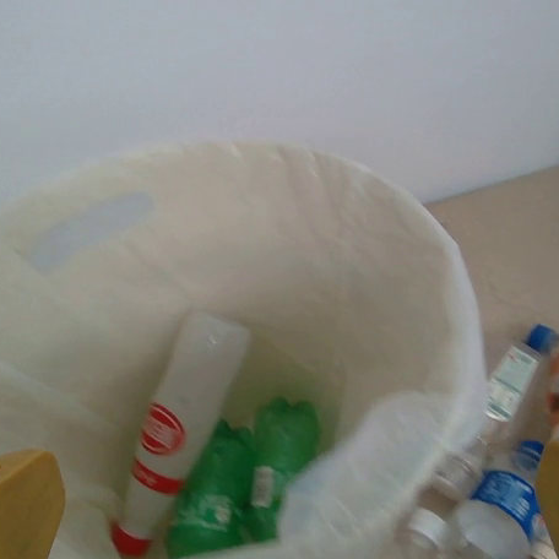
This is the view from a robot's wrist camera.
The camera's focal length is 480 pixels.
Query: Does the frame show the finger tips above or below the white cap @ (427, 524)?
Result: Above
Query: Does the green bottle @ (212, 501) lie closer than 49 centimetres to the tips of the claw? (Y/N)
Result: Y
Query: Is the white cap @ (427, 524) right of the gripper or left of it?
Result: Right
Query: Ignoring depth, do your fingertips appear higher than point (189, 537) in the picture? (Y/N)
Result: Y
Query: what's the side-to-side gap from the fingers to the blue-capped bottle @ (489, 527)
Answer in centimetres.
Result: 15.1 centimetres to the right
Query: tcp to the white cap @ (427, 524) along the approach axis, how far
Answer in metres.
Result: 0.195 metres
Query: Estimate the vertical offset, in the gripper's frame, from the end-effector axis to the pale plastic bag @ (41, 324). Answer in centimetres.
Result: 7.8 centimetres down
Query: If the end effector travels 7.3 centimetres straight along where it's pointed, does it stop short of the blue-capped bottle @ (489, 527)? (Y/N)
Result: Y
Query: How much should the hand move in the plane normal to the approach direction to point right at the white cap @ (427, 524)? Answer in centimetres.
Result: 10.9 centimetres to the right, then 26.7 centimetres down
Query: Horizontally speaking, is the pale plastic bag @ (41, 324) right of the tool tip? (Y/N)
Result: N
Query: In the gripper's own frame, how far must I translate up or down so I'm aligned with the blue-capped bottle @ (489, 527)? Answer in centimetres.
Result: 25.2 centimetres down
